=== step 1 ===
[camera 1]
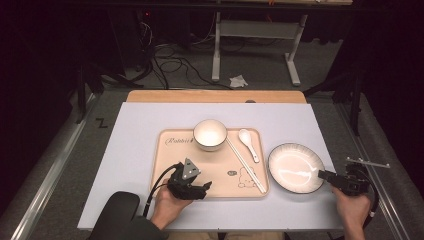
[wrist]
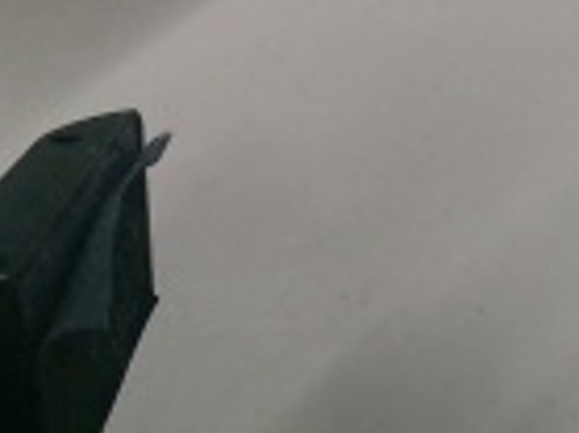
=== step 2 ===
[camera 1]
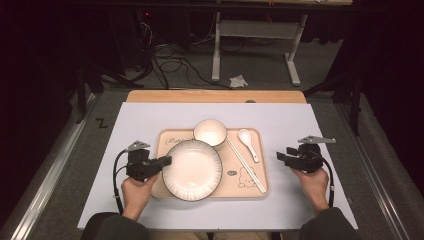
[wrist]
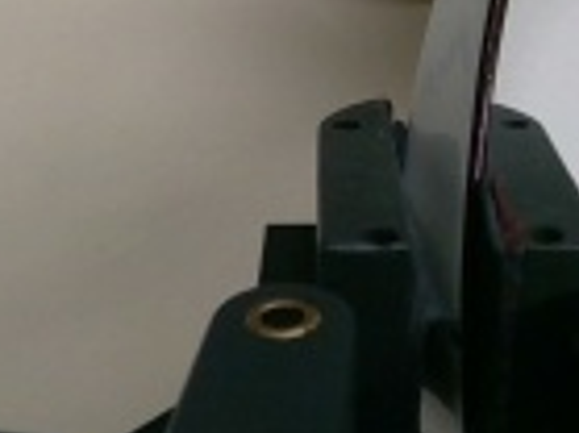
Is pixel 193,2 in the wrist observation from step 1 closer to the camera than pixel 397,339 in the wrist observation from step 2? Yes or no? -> no
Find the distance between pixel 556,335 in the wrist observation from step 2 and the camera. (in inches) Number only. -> 3.0
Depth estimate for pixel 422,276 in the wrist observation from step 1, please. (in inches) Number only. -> 5.6
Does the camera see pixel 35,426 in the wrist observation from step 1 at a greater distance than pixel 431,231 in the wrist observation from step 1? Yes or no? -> no
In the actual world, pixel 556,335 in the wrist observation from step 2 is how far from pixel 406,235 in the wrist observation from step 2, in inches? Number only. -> 0.6
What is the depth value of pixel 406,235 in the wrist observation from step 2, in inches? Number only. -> 3.2
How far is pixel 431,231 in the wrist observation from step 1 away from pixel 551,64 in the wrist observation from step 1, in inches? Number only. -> 1.6
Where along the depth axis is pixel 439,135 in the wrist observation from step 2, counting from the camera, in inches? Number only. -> 3.7
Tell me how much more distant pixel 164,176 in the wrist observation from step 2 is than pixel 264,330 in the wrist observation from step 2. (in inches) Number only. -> 4.9
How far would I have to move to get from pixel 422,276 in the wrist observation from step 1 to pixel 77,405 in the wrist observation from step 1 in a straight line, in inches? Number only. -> 3.0
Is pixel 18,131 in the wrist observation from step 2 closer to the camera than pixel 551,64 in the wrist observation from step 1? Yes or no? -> no
